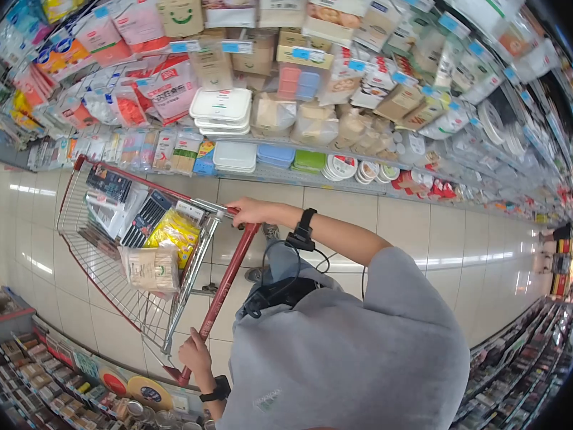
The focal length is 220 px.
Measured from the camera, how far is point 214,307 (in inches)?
18.95

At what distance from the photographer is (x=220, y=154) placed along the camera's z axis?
1.233m

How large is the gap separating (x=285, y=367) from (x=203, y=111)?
0.904m

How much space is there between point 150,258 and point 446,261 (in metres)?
2.348

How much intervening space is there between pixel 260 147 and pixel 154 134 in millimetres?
747

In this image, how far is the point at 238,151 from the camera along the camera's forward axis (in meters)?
1.197

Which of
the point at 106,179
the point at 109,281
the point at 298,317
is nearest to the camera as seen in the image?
the point at 298,317

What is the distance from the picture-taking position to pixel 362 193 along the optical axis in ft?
5.125

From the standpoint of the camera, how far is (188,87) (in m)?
0.762

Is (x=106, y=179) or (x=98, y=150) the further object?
(x=98, y=150)

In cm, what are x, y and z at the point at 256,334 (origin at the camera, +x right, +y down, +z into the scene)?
(-5.6, 23.3, 38.1)

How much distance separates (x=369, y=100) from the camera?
0.724 meters

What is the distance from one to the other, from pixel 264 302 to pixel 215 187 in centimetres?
117.5

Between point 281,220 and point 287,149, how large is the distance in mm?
781

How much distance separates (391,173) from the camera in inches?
52.74

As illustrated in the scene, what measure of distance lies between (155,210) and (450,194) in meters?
1.897

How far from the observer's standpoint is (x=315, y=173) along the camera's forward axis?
53.89 inches

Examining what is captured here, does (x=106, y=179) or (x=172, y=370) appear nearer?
(x=172, y=370)

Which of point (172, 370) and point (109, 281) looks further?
point (109, 281)

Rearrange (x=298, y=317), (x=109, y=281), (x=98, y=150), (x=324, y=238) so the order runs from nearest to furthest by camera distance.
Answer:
(x=298, y=317), (x=324, y=238), (x=109, y=281), (x=98, y=150)

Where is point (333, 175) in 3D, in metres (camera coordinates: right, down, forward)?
(0.296, -0.245, 1.354)

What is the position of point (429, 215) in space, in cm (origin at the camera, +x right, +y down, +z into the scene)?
(125.4, 1.0, 163.7)

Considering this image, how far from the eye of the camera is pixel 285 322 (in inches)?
14.73
